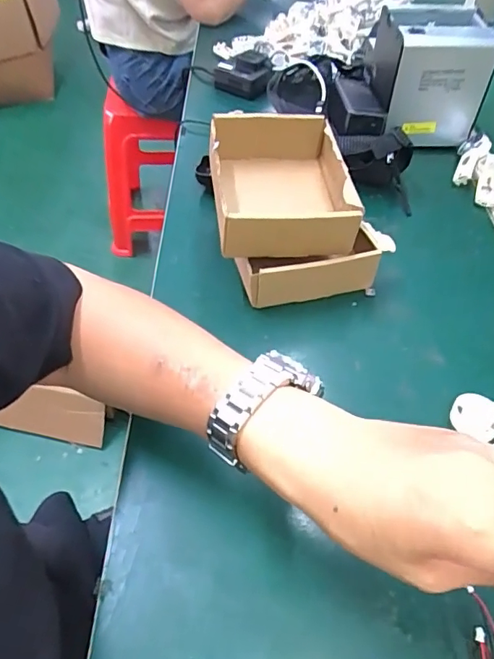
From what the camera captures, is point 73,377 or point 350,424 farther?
point 73,377

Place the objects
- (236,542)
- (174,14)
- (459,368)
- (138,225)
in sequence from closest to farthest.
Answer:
(236,542) → (459,368) → (174,14) → (138,225)

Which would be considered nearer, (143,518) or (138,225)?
(143,518)

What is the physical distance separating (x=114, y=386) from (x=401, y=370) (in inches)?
10.26

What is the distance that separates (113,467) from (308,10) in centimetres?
103.1

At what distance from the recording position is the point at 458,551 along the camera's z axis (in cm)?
21.5

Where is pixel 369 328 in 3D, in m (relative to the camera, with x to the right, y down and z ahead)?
(0.122, -0.001, 0.493)

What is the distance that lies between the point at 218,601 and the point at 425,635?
0.140 m

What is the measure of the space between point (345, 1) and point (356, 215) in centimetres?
71.7

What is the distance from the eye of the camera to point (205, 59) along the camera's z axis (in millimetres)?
868

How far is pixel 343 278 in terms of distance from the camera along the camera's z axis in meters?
0.498

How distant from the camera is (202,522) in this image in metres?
0.382

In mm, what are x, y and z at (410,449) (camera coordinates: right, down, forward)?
(81, 60, 247)

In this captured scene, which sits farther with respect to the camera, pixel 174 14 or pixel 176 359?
pixel 174 14

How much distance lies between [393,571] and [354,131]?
0.548m

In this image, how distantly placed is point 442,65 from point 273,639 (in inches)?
25.65

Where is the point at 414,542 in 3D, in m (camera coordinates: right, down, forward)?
(0.076, 0.096, 0.226)

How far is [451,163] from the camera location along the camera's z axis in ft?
2.234

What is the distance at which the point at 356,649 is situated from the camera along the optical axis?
32.8cm

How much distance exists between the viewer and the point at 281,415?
285mm

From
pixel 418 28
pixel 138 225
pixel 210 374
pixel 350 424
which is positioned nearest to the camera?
pixel 350 424

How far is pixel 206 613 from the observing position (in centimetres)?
34.1

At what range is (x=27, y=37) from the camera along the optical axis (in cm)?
191.2
